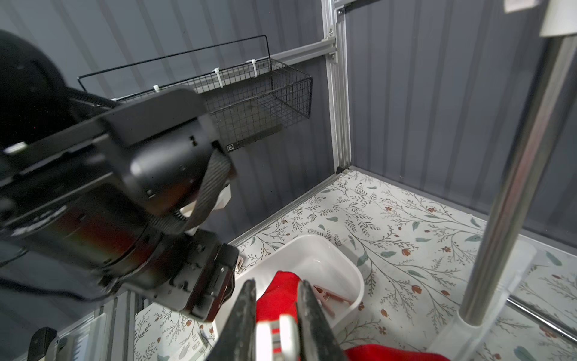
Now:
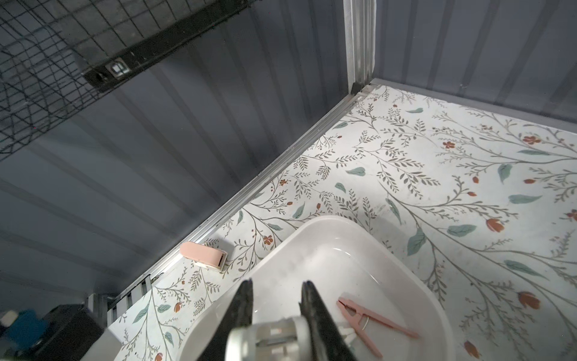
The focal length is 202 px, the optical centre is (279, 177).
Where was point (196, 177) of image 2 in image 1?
[227, 210]
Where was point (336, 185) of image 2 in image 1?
[319, 225]
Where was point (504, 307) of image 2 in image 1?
[403, 293]
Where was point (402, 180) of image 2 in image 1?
[359, 226]
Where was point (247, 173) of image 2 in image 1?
[260, 215]
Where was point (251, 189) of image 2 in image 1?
[263, 224]
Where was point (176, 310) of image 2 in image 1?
hidden
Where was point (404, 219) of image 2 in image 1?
[357, 247]
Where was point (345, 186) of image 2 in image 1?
[324, 227]
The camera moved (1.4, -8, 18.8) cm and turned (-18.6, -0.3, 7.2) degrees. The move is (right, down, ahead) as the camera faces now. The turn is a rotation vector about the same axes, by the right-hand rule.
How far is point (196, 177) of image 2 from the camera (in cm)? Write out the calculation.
Match in image 1: (227, 210)
Lens distortion: small
With the camera's turn undone = (227, 210) rotated by (18.6, 0.3, -7.2) degrees = (229, 150)
Parallax in x = 229 - 196 = 33 px
Pixels from centre = 229 - 279 = -50 px
Depth = (focal length * move right - pixels from centre * move ahead) / parallax = (202 * 1.4 - (-50) * 18.8) / 33 = (282.8 - (-940)) / 33 = 1222.8 / 33 = 37.1 cm
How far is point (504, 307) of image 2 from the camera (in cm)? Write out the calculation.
Match in image 1: (403, 293)
Lens distortion: small, but non-square pixels can throw off triangulation
Depth: about 19.4 cm
